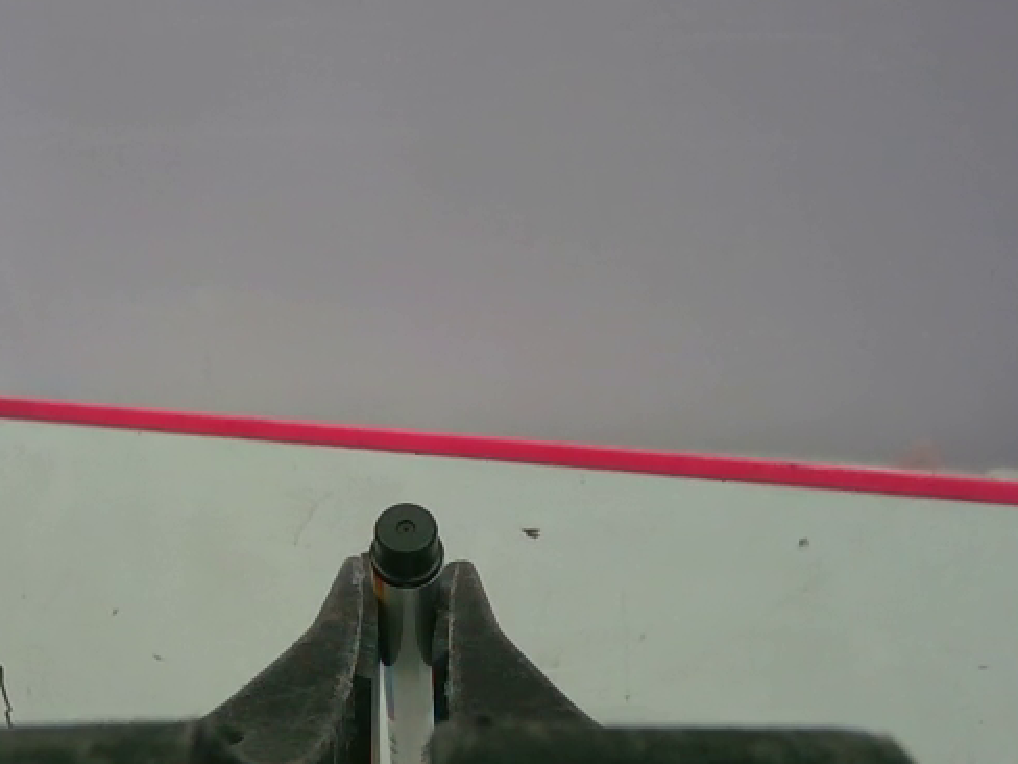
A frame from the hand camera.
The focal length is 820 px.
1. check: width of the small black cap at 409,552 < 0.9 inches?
yes
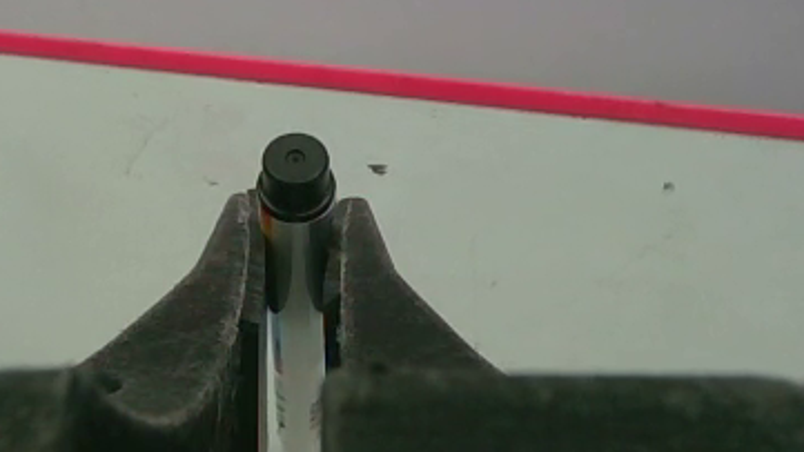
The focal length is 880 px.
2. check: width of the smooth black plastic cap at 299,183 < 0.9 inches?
yes
